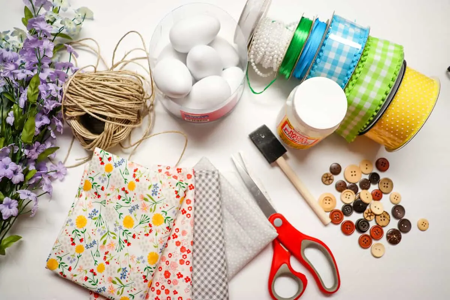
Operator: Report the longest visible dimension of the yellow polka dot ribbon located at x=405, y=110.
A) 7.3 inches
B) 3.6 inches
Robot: B
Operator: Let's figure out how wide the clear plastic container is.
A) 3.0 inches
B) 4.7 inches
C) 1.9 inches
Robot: B
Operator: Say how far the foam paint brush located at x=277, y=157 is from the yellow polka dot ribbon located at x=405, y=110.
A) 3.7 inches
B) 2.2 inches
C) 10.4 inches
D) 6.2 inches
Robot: D
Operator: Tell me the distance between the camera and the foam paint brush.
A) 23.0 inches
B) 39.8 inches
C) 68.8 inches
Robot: A
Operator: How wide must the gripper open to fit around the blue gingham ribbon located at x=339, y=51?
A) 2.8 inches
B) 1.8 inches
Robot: B
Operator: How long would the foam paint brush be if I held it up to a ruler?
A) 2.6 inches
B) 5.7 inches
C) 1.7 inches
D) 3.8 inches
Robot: B
